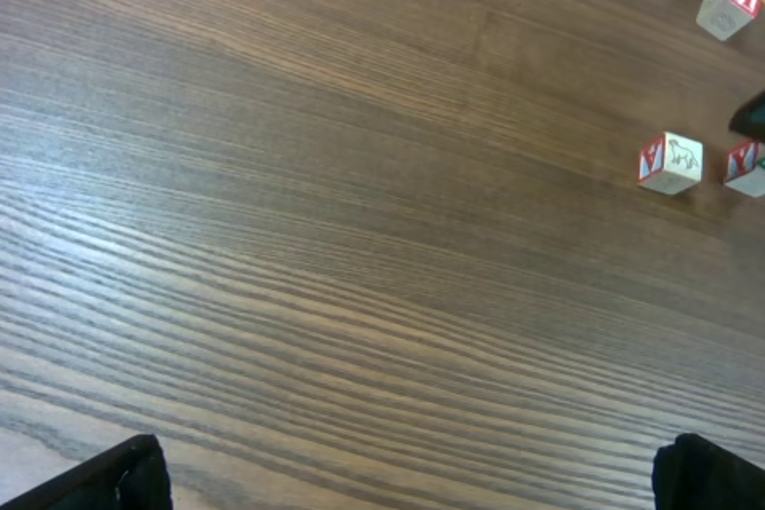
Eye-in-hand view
**If you want to line up with the pale wooden cube @ (672, 156), is it a left or a right move?**
Right for the pale wooden cube @ (672, 156).

**Estimate how far from the lens the pale wooden cube @ (672, 156) is. A rough figure will do.**
Estimated at 35 centimetres.

